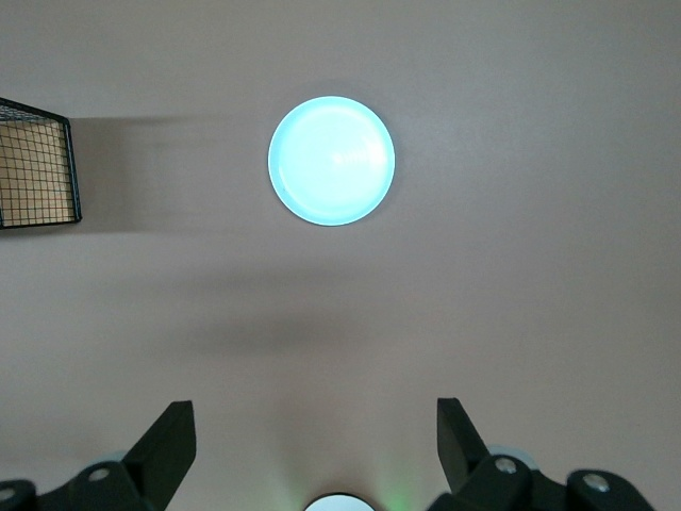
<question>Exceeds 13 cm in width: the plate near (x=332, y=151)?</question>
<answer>Yes.</answer>
